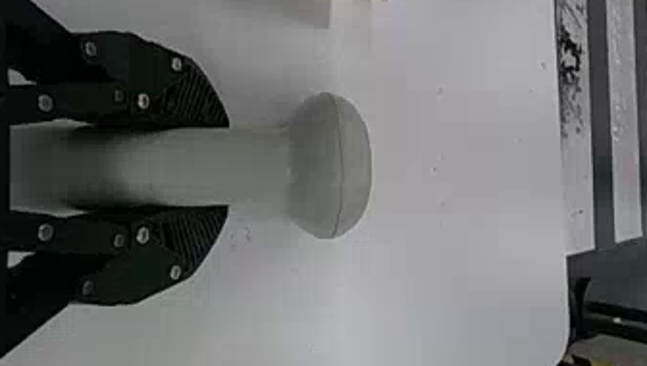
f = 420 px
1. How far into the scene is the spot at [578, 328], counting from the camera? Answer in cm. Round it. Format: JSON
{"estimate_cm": 189}
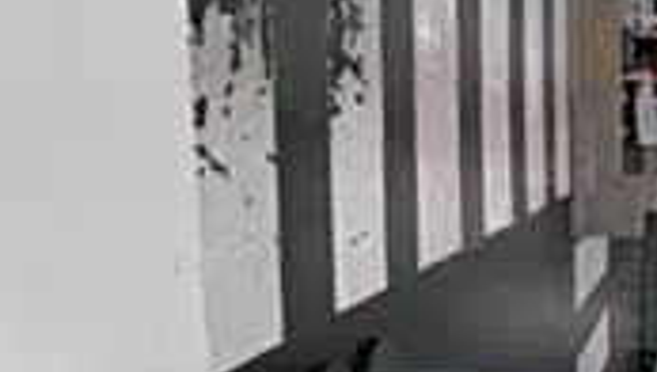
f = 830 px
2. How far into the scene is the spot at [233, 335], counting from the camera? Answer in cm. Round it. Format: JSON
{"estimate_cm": 213}
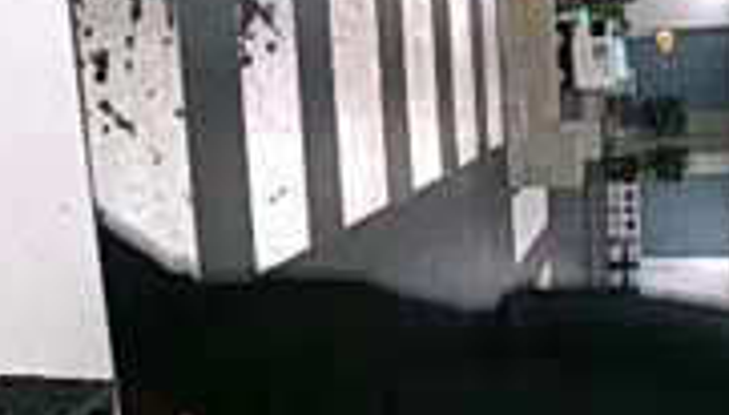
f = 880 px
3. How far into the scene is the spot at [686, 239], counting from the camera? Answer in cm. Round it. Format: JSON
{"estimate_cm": 1169}
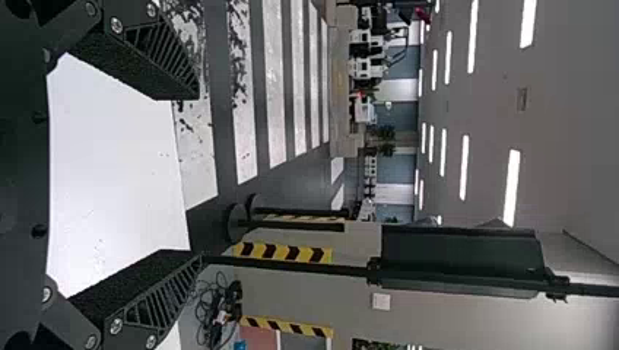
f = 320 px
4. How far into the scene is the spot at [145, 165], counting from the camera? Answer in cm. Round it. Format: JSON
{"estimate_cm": 58}
